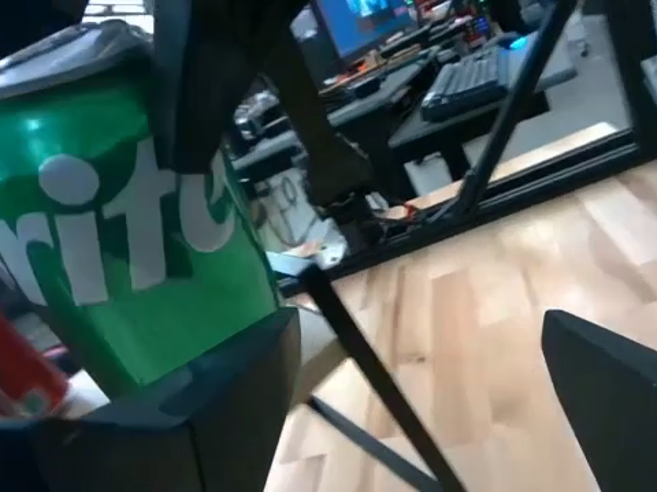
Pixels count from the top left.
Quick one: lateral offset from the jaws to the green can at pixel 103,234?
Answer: 8 cm left.
